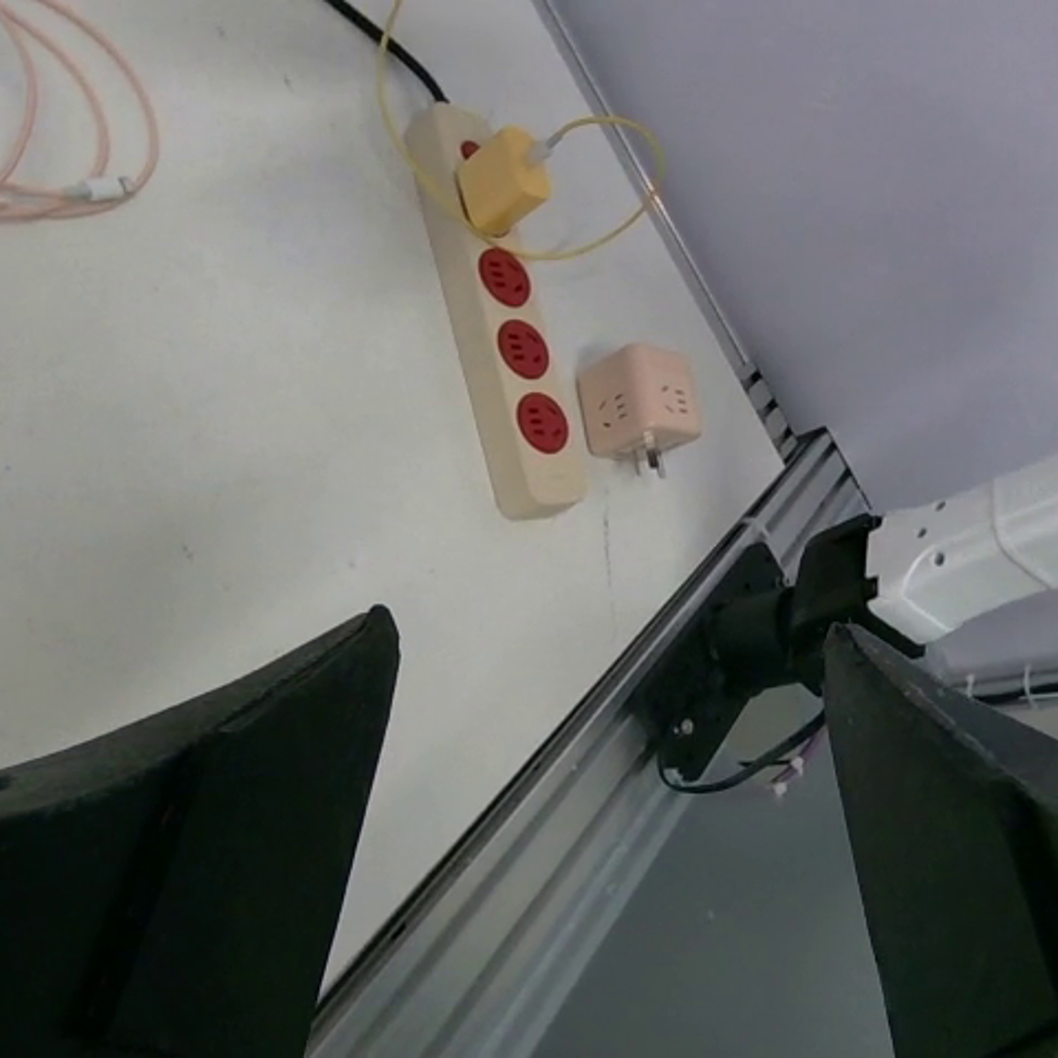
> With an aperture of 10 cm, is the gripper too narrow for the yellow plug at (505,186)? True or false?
False.
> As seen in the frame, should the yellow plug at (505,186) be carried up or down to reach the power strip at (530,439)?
Down.
